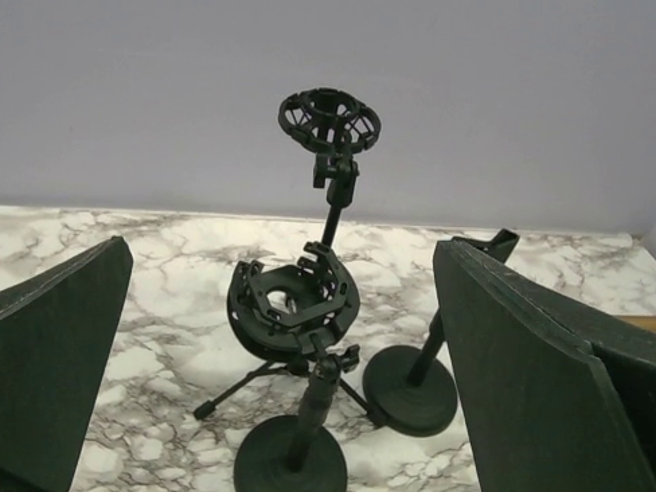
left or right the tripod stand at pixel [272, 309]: left
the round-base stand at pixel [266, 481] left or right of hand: left
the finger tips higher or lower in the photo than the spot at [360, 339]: higher
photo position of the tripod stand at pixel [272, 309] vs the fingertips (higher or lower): lower
